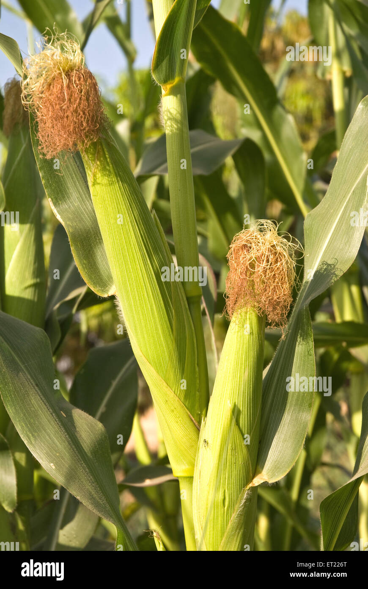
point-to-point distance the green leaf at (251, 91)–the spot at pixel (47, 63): 12.4 in.
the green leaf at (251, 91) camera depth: 28.4 in.
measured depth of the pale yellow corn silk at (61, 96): 18.0 in.
